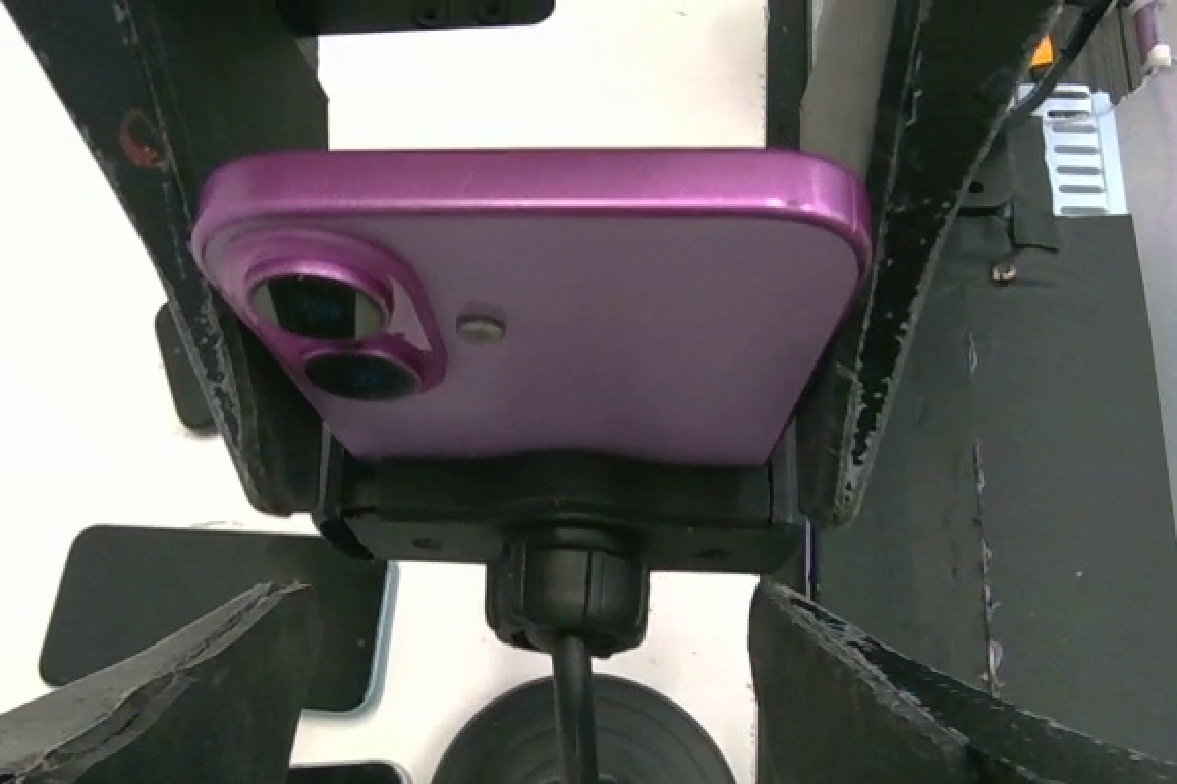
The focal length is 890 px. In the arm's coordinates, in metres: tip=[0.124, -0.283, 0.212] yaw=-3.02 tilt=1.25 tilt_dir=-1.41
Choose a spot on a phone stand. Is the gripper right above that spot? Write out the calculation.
Phone stand: at (569, 703)
Spot straight below the gripper: (526, 607)
Error right in the picture: about 0.006 m
Error up in the picture: about -0.014 m
Picture right, in the arm's axes = (cos(yaw), sin(yaw)) = (cos(-3.02), sin(-3.02)) = (-0.993, -0.121)
Picture up, in the arm's axes = (-sin(yaw), cos(yaw)) = (0.121, -0.993)
Move = error right * picture right + error up * picture up = 0.006 * (-0.993, -0.121) + (-0.014) * (0.121, -0.993) = (-0.008, 0.013) m
Goal = tip + move = (0.124, -0.283) + (-0.008, 0.013) = (0.116, -0.270) m
Length of the move = sqrt((-0.008)^2 + 0.013^2) = 0.015 m
Lined up (within 0.02 m)? 0.015 < 0.02, so yes
